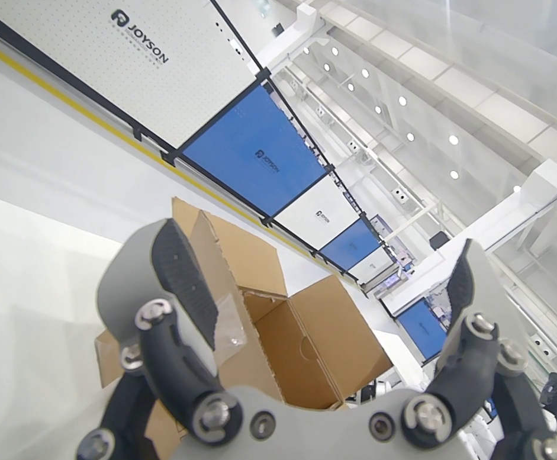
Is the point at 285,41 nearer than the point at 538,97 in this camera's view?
No

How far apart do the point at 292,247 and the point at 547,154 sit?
4.391 meters

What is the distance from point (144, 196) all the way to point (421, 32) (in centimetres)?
633.9

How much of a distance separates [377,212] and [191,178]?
17.101ft

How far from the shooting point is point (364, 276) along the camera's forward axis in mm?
5995

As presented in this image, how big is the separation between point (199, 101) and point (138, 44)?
55.1 cm

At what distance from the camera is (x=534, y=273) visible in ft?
18.444

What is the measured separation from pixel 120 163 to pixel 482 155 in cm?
616.6

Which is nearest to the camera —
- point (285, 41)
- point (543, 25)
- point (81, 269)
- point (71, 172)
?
point (81, 269)

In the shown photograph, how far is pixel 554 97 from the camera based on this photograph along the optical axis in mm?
3795

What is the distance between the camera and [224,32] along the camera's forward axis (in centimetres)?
211.4

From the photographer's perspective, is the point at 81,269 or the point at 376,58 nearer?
the point at 81,269

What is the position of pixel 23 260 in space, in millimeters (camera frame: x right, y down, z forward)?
(-343, 41, 413)

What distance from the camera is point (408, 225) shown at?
6673mm

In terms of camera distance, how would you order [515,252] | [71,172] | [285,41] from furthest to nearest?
[285,41] → [515,252] → [71,172]

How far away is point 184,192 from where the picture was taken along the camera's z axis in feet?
8.209

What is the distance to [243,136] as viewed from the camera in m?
2.752

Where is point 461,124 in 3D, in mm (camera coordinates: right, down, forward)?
(3723, -2167, 5230)

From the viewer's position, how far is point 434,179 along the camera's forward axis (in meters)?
6.658

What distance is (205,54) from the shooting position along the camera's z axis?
2.160m

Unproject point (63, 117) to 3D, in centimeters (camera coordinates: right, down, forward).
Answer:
(-131.1, -68.4, 184.2)

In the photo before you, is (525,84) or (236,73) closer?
(236,73)

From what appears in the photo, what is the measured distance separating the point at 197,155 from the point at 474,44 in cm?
535.1
